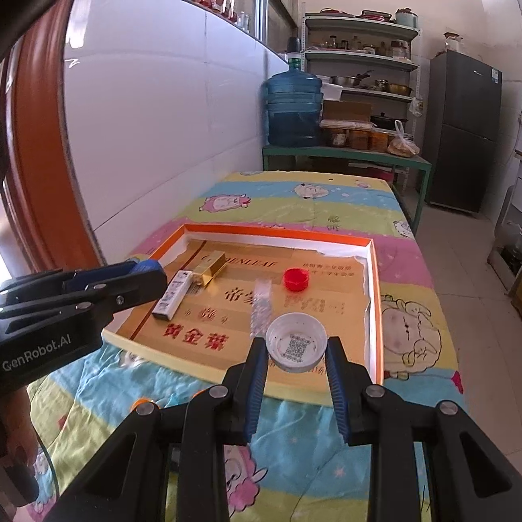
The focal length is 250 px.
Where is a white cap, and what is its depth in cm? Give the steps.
Position in the image: (296, 341)
Endpoints: (266, 342), (327, 342)
Apparent size = 327 - 266 = 61 px
True size ≈ 3.0 cm
Distance = focal length · true size / apparent size = 250 · 3.0 / 61 = 12.3 cm
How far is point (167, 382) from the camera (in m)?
0.20
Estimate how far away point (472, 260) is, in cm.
128.1
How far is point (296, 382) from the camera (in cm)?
20.4
